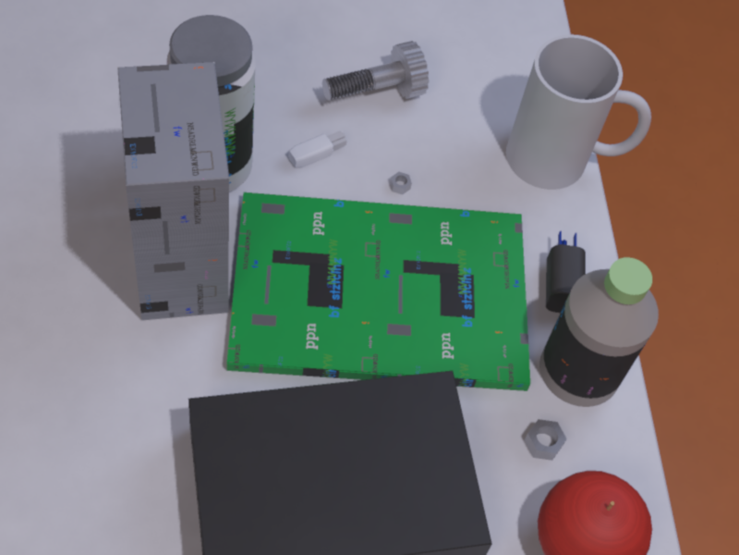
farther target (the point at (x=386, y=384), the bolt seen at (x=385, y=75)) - The bolt seen at (x=385, y=75).
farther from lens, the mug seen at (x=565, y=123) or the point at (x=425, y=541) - The mug seen at (x=565, y=123).
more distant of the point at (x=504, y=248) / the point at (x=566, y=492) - The point at (x=504, y=248).
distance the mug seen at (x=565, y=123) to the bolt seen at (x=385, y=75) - 17.2 centimeters.
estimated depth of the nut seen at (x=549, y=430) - 90.0 centimeters.
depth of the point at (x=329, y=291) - 93.9 centimeters.
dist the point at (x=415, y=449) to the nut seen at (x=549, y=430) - 12.3 centimeters.
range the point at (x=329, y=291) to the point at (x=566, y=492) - 24.6 centimeters.
